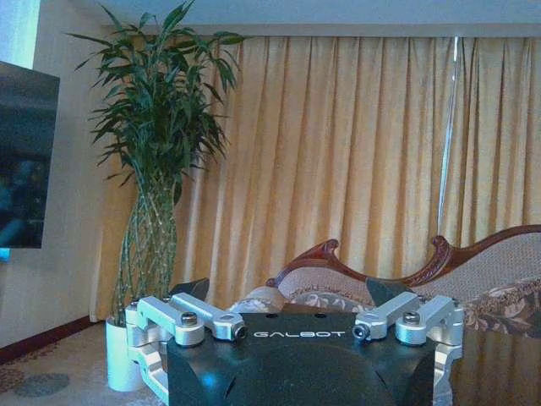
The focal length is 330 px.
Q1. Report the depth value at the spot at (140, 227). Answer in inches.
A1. 72.9 inches

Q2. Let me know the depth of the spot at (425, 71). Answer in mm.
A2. 2289 millimeters

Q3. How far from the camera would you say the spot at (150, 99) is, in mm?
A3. 1729 millimeters

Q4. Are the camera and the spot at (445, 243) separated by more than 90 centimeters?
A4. yes

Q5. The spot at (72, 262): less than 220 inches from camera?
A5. yes

